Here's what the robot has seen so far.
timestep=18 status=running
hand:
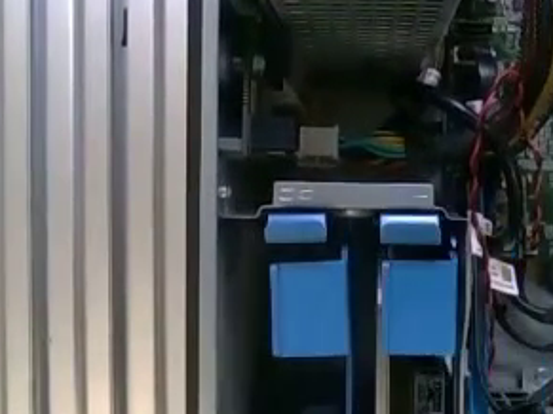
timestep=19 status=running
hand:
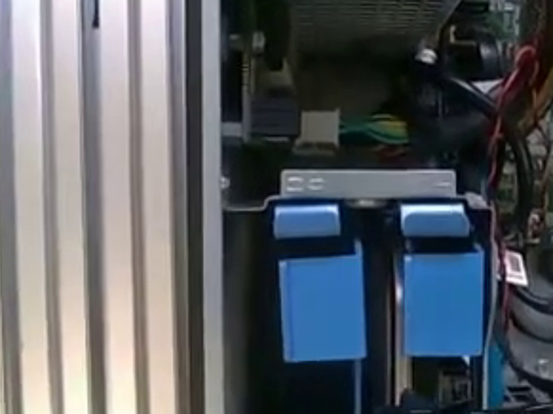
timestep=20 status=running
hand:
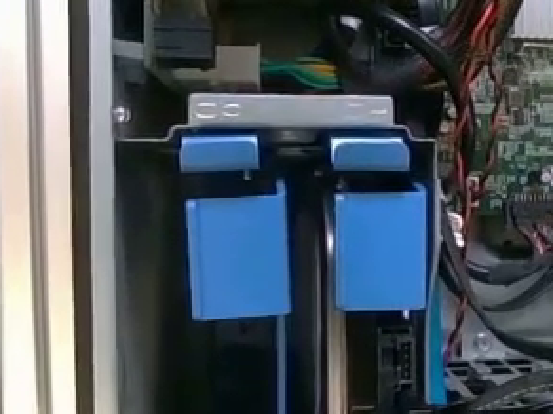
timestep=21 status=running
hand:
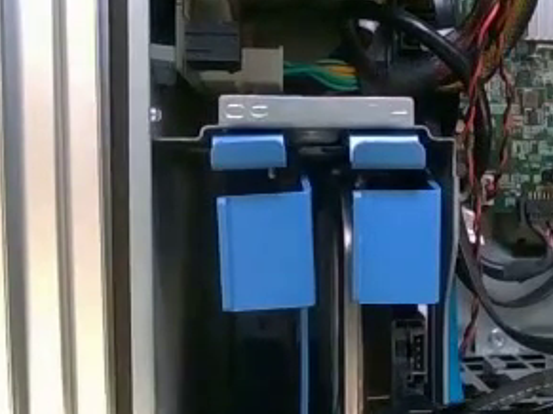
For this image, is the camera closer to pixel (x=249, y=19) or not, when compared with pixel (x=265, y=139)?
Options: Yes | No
No
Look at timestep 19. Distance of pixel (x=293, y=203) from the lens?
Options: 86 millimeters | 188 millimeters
188 millimeters
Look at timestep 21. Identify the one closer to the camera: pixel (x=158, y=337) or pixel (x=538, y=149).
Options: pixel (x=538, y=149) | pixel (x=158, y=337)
pixel (x=158, y=337)
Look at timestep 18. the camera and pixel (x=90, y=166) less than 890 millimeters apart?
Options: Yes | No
Yes
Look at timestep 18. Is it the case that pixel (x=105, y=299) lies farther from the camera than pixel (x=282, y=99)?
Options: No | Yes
Yes
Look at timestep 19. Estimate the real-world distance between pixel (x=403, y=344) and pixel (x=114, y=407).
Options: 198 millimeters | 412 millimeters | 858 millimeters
198 millimeters
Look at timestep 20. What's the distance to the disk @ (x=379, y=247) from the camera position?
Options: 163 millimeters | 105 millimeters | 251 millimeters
163 millimeters
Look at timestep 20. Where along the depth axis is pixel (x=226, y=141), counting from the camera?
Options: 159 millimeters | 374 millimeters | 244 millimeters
159 millimeters
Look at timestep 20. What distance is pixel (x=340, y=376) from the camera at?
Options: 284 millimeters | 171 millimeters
171 millimeters
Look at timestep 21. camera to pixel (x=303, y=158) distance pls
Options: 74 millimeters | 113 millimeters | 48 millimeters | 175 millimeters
175 millimeters
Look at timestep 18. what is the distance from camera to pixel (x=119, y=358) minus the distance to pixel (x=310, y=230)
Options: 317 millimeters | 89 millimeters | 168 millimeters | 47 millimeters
168 millimeters
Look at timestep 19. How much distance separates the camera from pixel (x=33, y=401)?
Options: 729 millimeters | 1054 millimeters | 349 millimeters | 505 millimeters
349 millimeters
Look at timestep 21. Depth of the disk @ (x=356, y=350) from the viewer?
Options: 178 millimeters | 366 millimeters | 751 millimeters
178 millimeters
